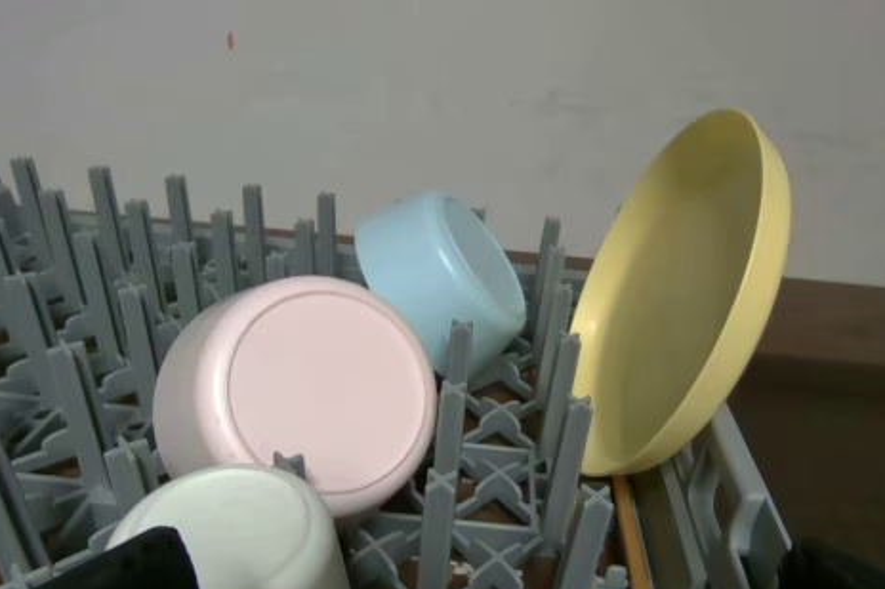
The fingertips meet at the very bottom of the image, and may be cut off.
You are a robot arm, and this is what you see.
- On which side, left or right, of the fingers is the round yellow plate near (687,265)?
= right
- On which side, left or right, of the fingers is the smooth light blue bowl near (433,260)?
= left
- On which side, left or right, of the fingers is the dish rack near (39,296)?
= left
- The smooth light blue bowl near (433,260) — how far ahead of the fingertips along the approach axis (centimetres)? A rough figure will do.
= 24
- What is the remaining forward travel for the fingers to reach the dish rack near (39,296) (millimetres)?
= 219
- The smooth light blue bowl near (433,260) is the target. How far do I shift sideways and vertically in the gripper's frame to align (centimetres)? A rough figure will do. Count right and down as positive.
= -3, 3
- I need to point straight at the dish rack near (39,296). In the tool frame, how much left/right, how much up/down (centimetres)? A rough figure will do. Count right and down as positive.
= -23, 4
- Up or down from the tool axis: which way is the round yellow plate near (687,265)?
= down
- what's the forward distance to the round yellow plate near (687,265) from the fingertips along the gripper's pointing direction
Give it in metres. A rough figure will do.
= 0.23
